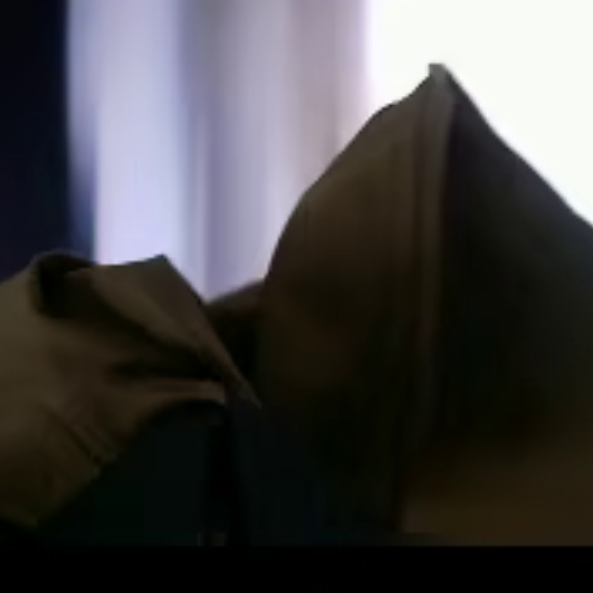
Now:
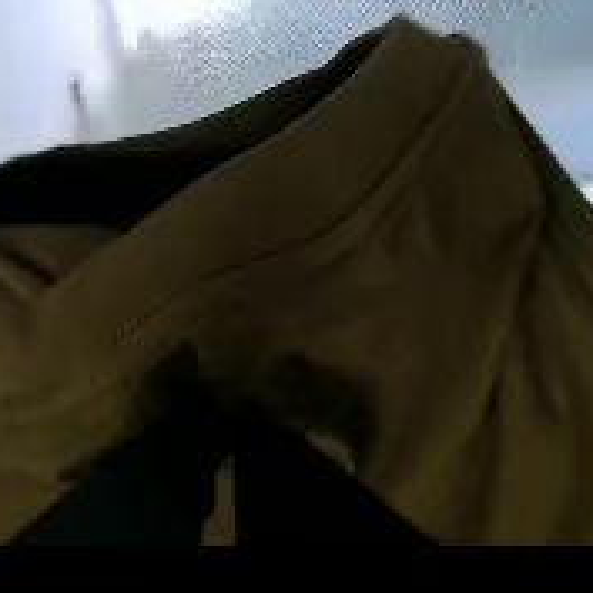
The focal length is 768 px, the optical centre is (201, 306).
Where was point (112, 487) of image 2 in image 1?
on the gripper
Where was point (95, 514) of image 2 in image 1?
on the gripper
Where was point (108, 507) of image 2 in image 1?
on the gripper
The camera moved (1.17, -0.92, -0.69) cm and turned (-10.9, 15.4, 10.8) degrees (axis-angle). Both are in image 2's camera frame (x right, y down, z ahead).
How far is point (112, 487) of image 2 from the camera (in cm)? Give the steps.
Same point in image 1: it moves with the camera, so can't triangulate
Estimated depth ~ 11.5 cm
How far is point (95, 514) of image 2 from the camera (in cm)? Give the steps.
Same point in image 1: it moves with the camera, so can't triangulate
Estimated depth ~ 10.6 cm
